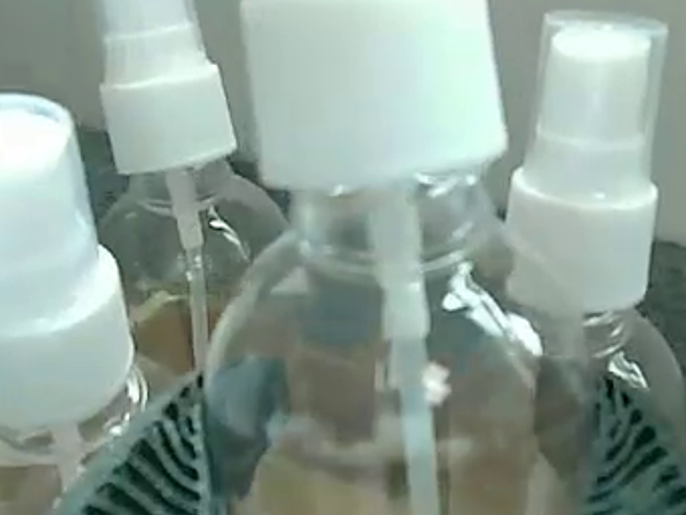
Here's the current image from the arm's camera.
Q1. What's the distance to the point at (600, 509) from the camera position (cm)? Format: JSON
A1. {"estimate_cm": 9.5}

Q2. What's the distance to the point at (519, 376) from the camera position (cm)? Format: JSON
A2. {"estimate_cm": 9.8}

Q3. What's the distance to the point at (194, 57) from the camera position (cm)? Format: JSON
A3. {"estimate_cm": 16.9}

Q4. What's the distance to the point at (402, 219) from the camera position (cm)? Format: JSON
A4. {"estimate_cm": 9.2}

